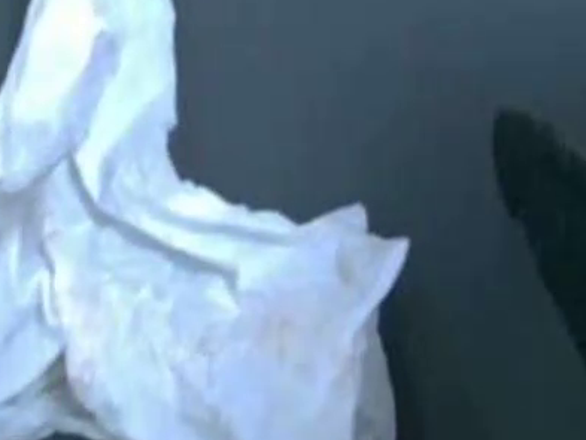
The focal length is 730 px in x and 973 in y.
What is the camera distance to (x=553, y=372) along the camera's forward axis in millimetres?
158

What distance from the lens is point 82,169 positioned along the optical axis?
0.457 ft

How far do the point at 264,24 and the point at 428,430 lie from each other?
0.085 meters

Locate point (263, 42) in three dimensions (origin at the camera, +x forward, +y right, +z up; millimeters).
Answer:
(187, -8, 34)

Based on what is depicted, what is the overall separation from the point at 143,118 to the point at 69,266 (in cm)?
3.3

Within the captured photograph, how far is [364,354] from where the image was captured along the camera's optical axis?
13.7cm

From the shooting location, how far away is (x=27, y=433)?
0.132 metres

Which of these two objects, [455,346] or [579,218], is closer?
[579,218]

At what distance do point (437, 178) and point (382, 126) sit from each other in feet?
0.051

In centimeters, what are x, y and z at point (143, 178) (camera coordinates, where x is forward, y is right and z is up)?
(14.4, -3.0, 0.6)

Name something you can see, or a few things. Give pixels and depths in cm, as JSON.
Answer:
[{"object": "crumpled tissue", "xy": [134, 252], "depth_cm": 13.6}]

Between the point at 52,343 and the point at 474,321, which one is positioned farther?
the point at 474,321

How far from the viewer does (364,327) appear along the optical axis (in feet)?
0.440

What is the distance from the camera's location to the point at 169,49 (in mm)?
166

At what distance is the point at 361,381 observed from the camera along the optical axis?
0.136 meters

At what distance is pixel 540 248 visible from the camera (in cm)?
12.7

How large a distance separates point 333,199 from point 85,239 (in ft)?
0.194

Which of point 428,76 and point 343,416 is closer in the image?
point 343,416
